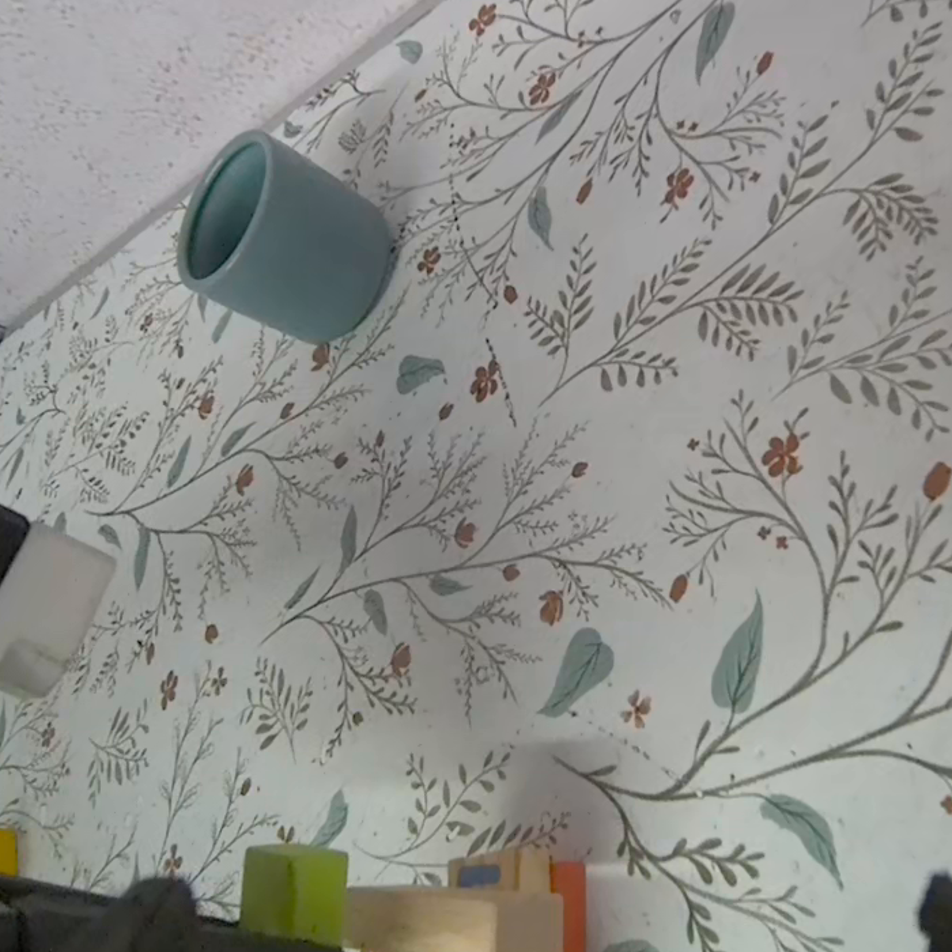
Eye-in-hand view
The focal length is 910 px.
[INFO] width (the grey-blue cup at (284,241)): 7.2 centimeters.
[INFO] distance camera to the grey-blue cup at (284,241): 40.4 centimeters.
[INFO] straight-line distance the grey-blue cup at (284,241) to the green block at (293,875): 25.6 centimeters.
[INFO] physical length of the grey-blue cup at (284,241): 10.1 centimeters.
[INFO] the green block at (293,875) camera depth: 23.1 centimeters.
